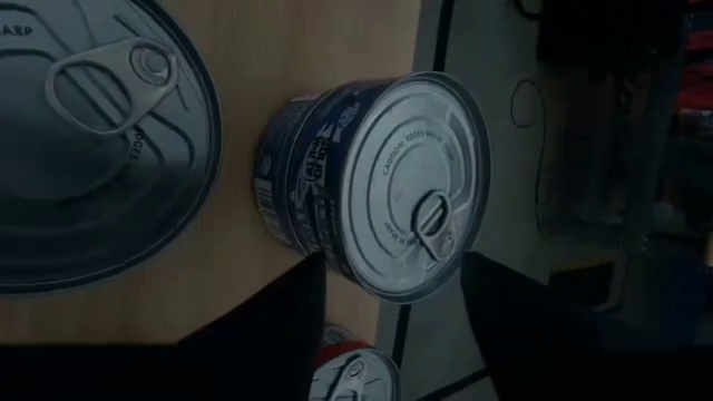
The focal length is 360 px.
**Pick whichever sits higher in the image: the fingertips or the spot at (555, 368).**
the fingertips

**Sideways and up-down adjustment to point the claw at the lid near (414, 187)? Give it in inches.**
0.4 in right, then 0.5 in up

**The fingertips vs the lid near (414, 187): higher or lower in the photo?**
lower

